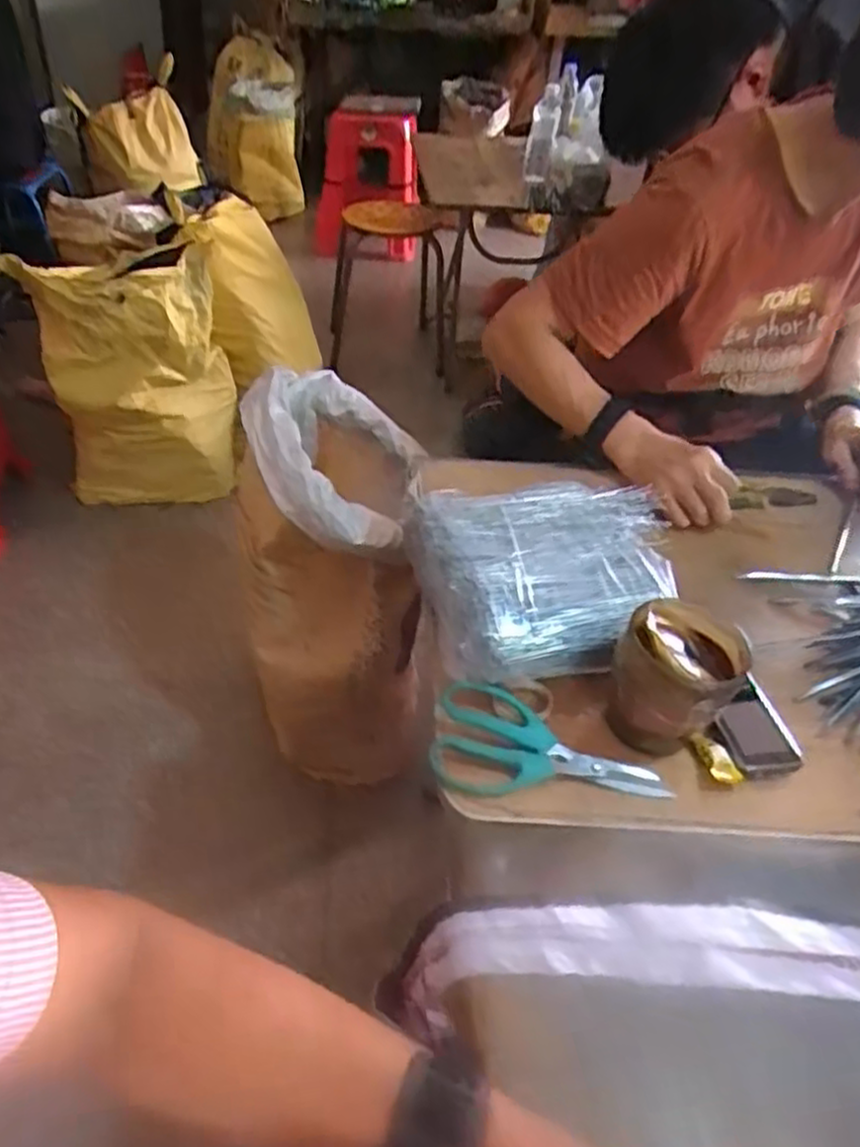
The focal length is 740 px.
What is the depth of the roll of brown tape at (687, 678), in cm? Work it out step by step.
Opposite edges: (705, 611), (634, 750)
Real size ≈ 12.5 cm
Apparent size = √((705 − 634)² + (750 − 611)²) = 156 px
Depth = focal length × real size / apparent size = 740 × 12.5 / 156 = 59.3 cm
